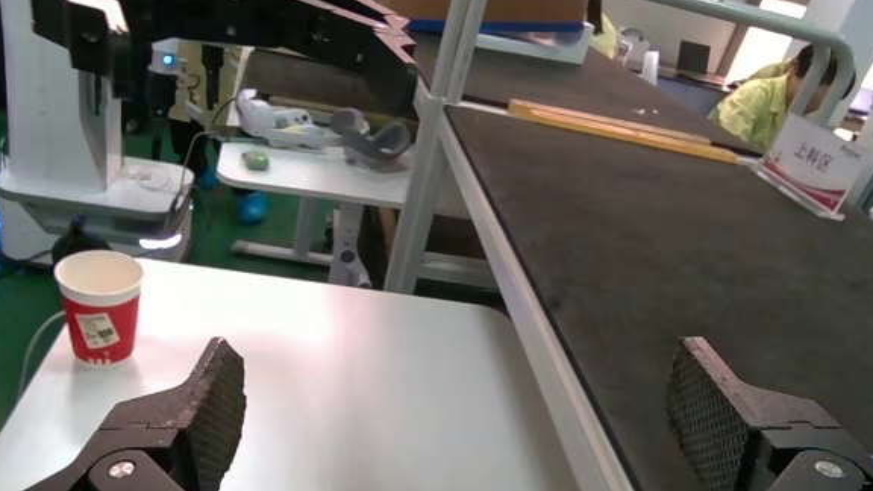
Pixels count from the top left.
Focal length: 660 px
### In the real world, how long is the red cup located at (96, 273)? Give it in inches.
Approx. 4.7 inches

